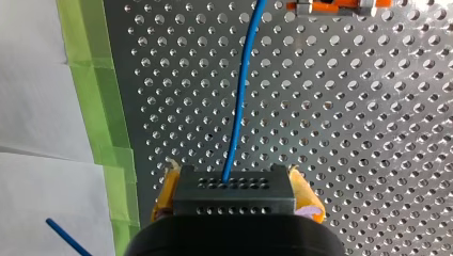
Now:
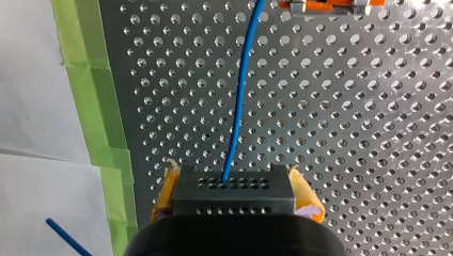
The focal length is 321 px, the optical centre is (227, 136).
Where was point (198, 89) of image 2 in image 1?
[201, 89]
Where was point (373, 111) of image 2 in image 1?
[376, 112]
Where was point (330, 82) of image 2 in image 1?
[333, 83]
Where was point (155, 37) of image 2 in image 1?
[159, 37]
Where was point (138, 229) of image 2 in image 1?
[140, 229]
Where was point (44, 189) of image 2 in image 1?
[47, 188]
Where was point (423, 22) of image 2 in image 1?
[427, 24]
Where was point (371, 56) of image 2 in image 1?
[374, 56]
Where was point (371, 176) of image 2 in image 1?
[373, 177]
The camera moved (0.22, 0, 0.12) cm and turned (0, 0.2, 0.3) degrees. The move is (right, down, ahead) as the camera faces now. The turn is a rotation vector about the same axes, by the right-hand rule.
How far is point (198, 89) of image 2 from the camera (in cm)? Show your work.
Match in image 1: (201, 89)
Lens distortion: small
Without the rotation = (201, 89) rotated by (0, -0.2, -0.3) degrees = (200, 89)
Disparity in x = 200 - 198 = 2 px, too small to triangulate
Estimated depth ≈ 32.4 cm
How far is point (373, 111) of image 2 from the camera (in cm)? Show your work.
Match in image 1: (376, 112)
Lens distortion: small
Without the rotation = (376, 112) rotated by (0, -0.2, -0.3) degrees = (375, 111)
Disparity in x = 375 - 373 = 2 px, too small to triangulate
Estimated depth ≈ 30.4 cm
